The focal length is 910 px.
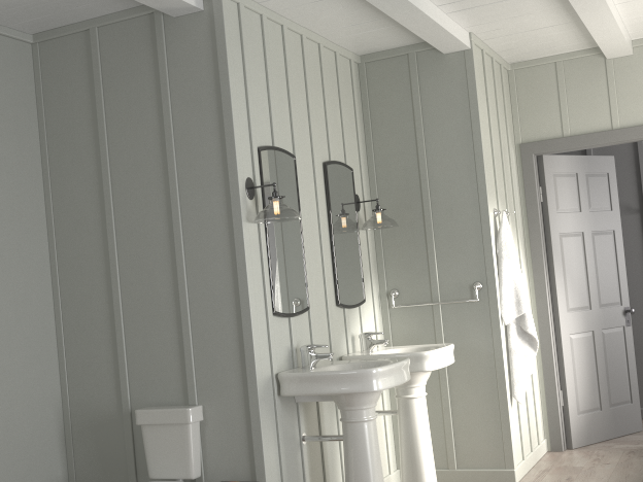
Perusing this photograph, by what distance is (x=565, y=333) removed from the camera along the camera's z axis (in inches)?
256

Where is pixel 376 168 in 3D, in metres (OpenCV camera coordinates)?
(0.36, -0.47, 5.93)

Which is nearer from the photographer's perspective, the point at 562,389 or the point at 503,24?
the point at 503,24

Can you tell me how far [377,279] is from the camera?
19.3 ft

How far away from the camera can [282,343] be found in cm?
457

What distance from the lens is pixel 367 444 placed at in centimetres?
444

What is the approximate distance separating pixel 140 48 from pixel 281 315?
1512 millimetres

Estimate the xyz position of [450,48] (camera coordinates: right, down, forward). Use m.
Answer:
(0.79, -1.18, 5.64)

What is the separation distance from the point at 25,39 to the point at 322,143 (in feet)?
5.63

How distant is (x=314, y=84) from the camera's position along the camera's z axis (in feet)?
17.4

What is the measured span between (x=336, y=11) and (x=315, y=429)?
2.26 metres

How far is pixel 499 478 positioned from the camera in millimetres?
5563

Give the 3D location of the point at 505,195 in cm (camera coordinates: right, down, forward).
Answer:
(123, -30, 612)

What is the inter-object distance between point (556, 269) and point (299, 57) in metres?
2.58

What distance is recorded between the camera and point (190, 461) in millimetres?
4298

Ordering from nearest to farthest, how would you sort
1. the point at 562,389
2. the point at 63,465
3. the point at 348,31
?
the point at 63,465 < the point at 348,31 < the point at 562,389

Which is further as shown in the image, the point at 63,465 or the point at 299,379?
the point at 63,465

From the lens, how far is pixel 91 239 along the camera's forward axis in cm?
469

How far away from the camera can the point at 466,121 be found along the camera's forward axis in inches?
224

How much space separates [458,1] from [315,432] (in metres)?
2.46

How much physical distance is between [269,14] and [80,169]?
128 cm

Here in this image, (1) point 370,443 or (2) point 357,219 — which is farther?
(2) point 357,219

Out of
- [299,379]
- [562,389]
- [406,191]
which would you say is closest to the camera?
[299,379]
